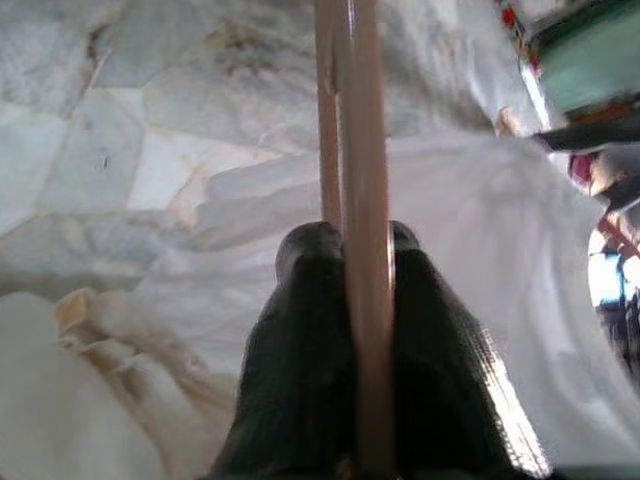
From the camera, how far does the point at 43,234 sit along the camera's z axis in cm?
71.9

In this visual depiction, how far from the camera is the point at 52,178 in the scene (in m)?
0.74

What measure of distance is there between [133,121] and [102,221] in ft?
0.69

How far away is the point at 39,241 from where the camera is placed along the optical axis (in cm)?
71.5

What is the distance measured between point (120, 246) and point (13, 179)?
0.20 m

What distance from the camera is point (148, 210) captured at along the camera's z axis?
82.6 centimetres

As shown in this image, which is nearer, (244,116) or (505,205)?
(505,205)

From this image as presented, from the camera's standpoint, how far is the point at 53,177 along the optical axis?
0.74 m

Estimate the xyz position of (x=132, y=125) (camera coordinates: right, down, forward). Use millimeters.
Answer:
(-367, -224, 832)

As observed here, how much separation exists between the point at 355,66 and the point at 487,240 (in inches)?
9.23

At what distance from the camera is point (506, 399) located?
0.06 meters

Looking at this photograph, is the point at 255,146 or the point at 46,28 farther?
the point at 255,146

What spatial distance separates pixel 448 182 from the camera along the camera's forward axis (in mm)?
274

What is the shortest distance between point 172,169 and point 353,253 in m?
0.87

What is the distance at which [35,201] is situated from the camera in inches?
28.37

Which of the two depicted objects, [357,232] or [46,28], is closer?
[357,232]

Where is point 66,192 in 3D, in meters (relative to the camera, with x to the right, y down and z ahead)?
(-0.447, -0.084, 0.750)

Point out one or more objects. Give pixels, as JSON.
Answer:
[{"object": "pink hanger", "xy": [351, 115]}]
